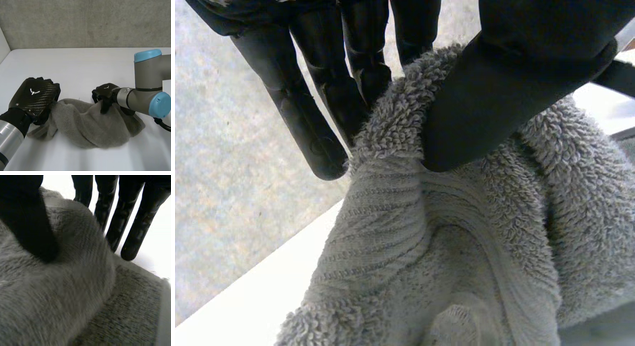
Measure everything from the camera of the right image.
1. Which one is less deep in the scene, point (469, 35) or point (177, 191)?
Point (177, 191)
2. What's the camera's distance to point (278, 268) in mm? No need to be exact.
655 millimetres
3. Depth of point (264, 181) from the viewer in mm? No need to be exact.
705 millimetres
